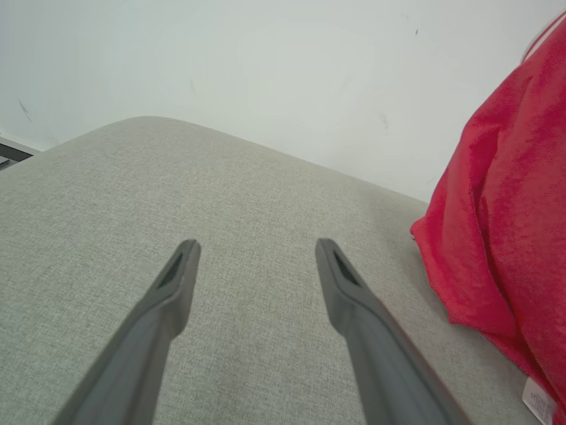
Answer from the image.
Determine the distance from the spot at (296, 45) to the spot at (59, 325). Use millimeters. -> About 579 millimeters, straight-line.
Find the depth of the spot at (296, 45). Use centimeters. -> Looks like 55.6 centimeters.
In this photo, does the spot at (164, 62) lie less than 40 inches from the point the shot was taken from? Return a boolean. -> True
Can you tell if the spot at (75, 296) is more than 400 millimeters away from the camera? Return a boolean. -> False
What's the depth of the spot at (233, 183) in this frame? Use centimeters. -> It's roughly 32.6 centimeters from the lens.
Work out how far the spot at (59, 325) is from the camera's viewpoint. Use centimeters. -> Its depth is about 15.9 centimeters.
